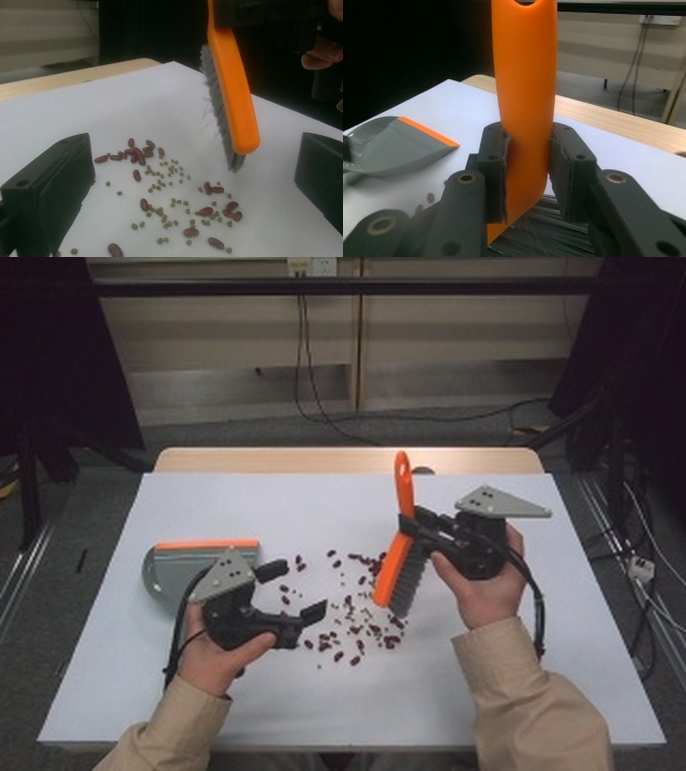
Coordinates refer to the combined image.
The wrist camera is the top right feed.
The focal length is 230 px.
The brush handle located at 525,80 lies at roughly 3.4 in from the camera.
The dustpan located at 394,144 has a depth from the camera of 15.9 in.
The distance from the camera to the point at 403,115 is 19.3 in.
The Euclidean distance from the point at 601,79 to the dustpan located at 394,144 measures 72.2 in.
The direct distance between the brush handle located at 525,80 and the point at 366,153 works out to 15.8 in.
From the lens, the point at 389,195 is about 12.4 in away.
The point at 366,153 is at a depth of 15.2 in.
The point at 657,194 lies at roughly 11.4 in from the camera.
